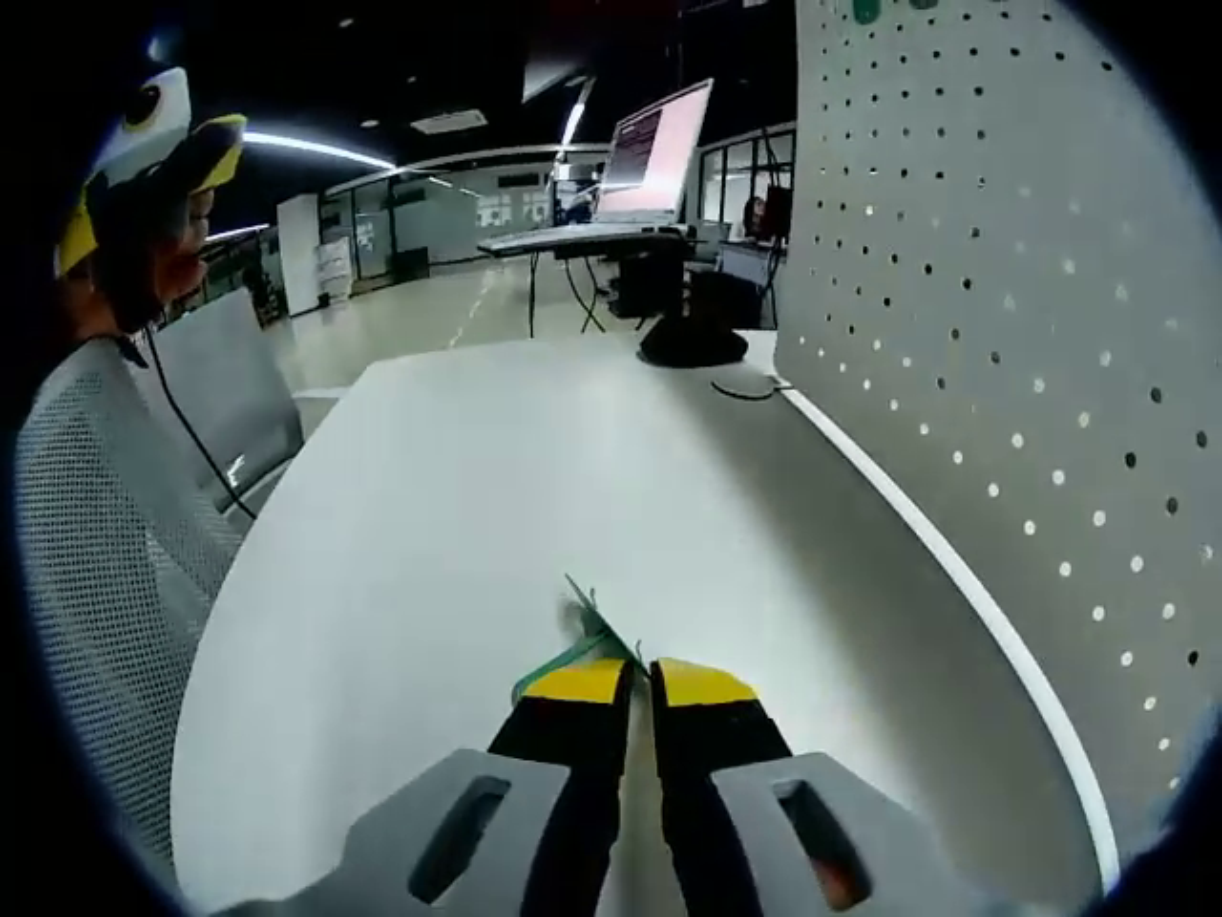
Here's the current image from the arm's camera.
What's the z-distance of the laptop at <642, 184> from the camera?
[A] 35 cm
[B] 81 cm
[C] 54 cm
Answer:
C
